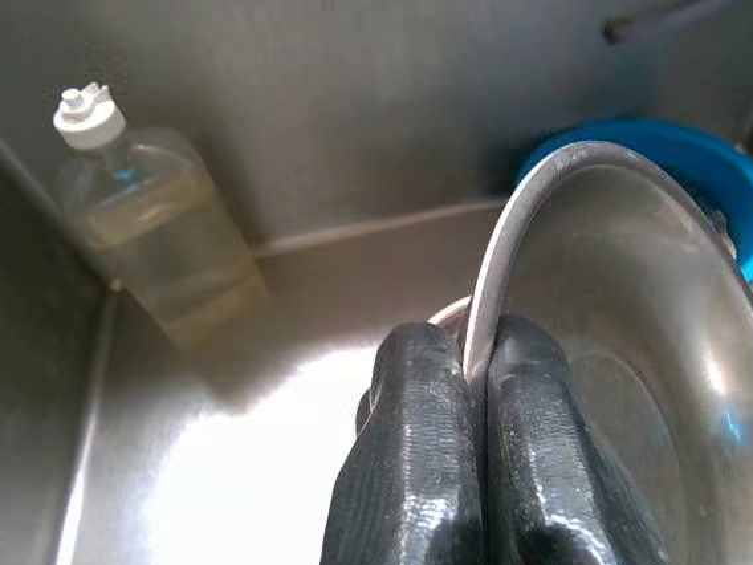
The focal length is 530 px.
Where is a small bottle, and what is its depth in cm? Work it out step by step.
Position in the image: (151, 226)
Endpoints: (61, 98), (233, 313)
Span in pixels = sqrt((233 - 61)^2 + (313 - 98)^2) = 275 px
Actual span: about 15.9 cm
Distance from the camera = focal length * actual span / span in pixels = 530 * 15.9 / 275 = 30.6 cm
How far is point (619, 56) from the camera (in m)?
0.342
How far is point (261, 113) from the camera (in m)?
0.317
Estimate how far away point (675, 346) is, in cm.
18.8
